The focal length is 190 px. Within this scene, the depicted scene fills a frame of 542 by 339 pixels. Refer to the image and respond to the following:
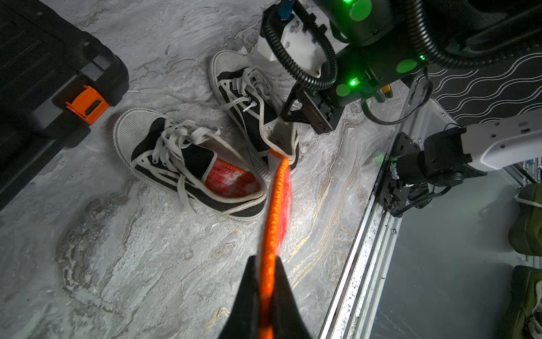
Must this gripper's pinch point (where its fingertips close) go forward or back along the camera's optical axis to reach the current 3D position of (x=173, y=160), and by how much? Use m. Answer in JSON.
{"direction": "forward", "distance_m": 0.142}

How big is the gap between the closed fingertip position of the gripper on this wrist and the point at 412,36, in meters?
0.198

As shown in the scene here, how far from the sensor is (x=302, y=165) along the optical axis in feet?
1.237

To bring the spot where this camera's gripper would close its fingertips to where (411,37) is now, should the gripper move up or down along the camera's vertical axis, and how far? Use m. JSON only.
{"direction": "up", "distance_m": 0.145}

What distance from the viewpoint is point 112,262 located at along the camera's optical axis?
25.1 centimetres

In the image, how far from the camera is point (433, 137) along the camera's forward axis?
0.360 meters

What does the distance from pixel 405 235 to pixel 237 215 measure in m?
0.382

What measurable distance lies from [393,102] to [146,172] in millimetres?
592

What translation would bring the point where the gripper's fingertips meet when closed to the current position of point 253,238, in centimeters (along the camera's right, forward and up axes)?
(-2.1, 21.9, -7.1)

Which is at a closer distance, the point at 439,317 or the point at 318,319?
the point at 318,319

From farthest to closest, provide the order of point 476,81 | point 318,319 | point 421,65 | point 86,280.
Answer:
point 476,81
point 318,319
point 86,280
point 421,65

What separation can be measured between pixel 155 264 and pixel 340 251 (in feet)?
1.020

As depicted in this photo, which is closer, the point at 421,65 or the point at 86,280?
the point at 421,65

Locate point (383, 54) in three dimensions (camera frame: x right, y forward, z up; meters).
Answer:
(0.115, 0.186, 0.098)

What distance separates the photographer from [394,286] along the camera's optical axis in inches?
14.72

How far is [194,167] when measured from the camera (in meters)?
0.253

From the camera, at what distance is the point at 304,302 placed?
1.040ft

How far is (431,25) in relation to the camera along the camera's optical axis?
0.148 m

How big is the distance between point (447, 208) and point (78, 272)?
0.730 m

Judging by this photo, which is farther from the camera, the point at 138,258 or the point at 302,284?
the point at 302,284

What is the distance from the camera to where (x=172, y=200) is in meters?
0.291

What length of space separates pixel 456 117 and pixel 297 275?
2.172 feet

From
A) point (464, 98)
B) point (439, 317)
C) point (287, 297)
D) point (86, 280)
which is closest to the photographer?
point (287, 297)

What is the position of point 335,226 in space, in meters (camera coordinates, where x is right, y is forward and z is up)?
(0.134, 0.368, -0.120)

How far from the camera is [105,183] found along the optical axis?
26.9 centimetres

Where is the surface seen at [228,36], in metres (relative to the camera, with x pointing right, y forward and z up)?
(-0.079, 0.394, 0.242)

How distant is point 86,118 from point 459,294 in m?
0.761
